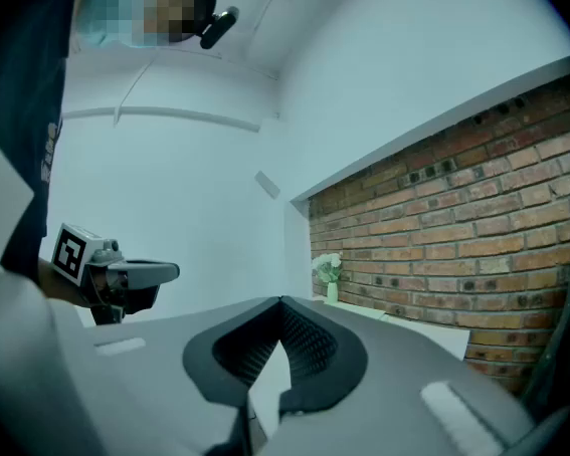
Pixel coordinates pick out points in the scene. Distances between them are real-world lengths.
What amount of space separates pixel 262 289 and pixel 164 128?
1448 millimetres

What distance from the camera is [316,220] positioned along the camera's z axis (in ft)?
3.40

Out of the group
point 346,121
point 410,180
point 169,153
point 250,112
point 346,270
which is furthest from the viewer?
point 250,112

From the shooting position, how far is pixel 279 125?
3.856 feet

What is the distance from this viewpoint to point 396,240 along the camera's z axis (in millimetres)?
548

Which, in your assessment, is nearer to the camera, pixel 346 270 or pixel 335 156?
pixel 335 156

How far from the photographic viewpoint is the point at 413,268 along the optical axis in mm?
475

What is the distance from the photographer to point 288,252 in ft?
3.34

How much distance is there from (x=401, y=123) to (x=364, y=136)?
16.2 cm

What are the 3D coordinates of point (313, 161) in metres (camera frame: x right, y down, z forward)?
(0.164, -0.386, 0.824)

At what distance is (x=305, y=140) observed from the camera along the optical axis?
0.89 meters

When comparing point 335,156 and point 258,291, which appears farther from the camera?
point 258,291

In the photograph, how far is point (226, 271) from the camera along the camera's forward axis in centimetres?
92.6

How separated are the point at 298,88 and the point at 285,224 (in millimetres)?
1113

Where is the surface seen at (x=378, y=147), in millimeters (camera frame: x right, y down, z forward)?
(349, -298, 472)

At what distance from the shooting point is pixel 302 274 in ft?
3.39

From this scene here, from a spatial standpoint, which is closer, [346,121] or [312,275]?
[346,121]

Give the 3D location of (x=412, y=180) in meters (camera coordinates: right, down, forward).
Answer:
(0.506, -0.185, 0.483)

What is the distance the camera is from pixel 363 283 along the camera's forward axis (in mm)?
677

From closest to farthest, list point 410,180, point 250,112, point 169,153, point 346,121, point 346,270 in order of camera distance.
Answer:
point 410,180
point 346,121
point 346,270
point 169,153
point 250,112

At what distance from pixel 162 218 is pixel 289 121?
119.5 centimetres

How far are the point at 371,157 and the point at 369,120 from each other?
0.15 m

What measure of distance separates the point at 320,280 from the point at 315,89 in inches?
49.86
